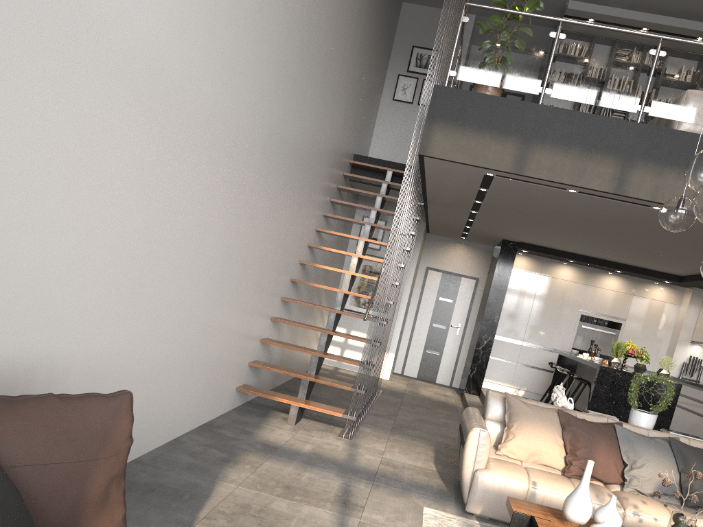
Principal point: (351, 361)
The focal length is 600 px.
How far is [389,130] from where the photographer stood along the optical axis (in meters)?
9.77

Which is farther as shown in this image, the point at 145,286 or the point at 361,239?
the point at 361,239

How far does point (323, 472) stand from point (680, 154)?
12.9 ft

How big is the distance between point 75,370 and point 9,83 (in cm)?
133

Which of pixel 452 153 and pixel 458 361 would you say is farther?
pixel 458 361

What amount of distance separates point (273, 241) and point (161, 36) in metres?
2.80

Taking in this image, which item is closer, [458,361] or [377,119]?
[377,119]

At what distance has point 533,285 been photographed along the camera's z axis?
9.81 m

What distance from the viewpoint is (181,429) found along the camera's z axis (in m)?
4.57

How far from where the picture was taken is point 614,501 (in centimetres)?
335

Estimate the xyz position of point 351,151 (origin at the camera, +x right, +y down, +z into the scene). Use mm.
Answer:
(-5, -2929, 8378)

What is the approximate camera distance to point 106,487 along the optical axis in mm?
1861

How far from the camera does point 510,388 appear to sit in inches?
395

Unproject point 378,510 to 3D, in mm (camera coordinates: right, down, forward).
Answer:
(179, 982, 3962)

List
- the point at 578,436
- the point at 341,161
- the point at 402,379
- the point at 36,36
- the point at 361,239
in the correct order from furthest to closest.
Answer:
the point at 402,379
the point at 341,161
the point at 361,239
the point at 578,436
the point at 36,36

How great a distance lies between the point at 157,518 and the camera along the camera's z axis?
3117mm

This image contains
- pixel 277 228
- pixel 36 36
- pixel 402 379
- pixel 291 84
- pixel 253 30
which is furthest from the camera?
pixel 402 379

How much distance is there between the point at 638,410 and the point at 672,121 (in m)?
2.49

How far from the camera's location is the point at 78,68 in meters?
2.46

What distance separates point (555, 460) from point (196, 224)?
10.2ft

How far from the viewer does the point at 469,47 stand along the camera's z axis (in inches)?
205

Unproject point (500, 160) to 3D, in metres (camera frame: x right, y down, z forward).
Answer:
(1.28, -1.74, 5.19)

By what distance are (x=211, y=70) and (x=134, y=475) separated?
2482 mm
